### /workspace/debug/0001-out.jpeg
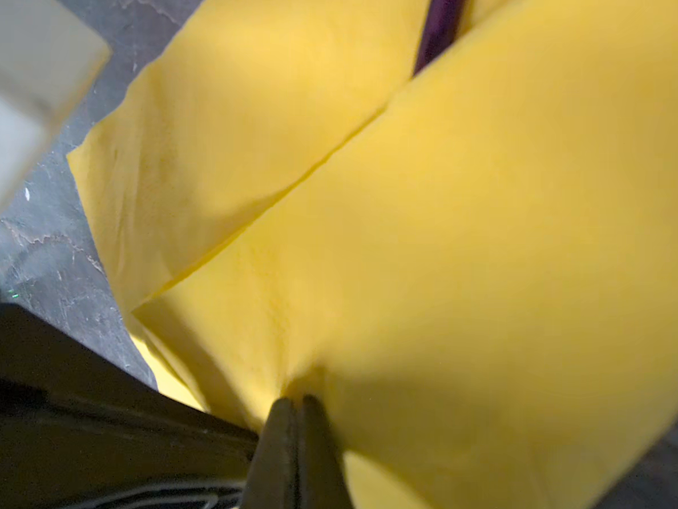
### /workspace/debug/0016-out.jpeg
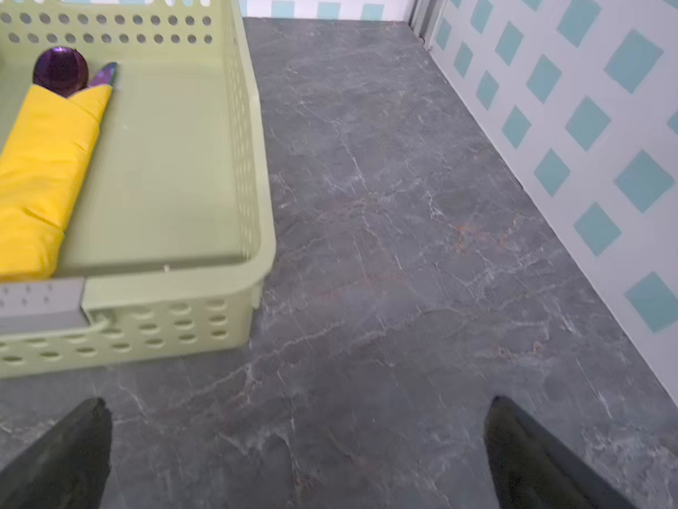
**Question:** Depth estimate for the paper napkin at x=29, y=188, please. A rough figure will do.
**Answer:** 0.21 meters.

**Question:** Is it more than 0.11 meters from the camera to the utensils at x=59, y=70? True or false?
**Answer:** True.

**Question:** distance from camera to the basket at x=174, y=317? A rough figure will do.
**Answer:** 0.16 meters.

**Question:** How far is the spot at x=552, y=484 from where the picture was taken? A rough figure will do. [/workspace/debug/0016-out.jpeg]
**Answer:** 0.08 meters.

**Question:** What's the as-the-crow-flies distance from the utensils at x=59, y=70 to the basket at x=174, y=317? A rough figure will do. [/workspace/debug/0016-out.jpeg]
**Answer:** 0.24 meters.

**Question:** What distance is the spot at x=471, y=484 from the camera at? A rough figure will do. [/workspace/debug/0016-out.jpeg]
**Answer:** 0.19 meters.

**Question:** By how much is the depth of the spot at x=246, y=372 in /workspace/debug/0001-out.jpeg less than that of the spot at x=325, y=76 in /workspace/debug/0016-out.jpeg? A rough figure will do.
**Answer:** 0.26 meters.

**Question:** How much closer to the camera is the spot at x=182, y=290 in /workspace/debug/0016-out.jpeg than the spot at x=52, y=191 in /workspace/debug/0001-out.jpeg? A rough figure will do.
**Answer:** 0.04 meters.

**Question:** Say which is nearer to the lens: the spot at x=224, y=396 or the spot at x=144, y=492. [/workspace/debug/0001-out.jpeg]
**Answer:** The spot at x=144, y=492.

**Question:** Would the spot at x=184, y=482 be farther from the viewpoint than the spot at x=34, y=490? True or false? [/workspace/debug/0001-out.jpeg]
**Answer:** True.

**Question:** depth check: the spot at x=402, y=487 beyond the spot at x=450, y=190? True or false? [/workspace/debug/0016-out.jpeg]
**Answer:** False.

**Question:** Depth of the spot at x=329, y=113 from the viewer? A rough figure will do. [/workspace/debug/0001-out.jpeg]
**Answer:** 0.07 meters.

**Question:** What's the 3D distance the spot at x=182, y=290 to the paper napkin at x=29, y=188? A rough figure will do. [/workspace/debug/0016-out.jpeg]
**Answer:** 0.16 meters.

